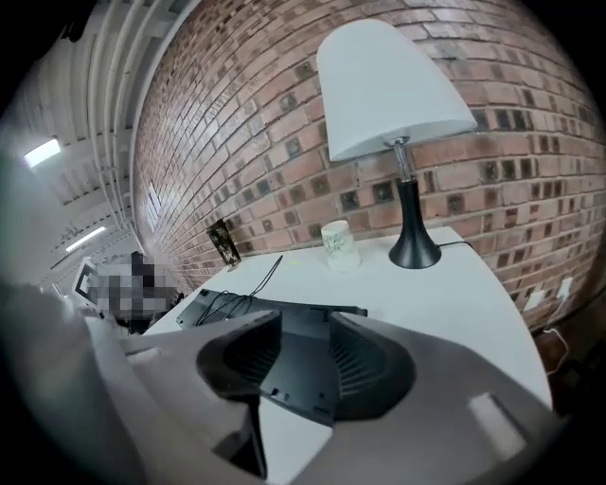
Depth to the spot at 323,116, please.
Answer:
27.3 centimeters.
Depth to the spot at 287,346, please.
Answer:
14.4 centimeters.
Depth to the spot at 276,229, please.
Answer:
48.4 centimeters.
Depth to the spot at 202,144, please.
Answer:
45.5 centimeters.
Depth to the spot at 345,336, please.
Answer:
8.4 centimeters.
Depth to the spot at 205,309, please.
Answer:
26.9 centimeters.
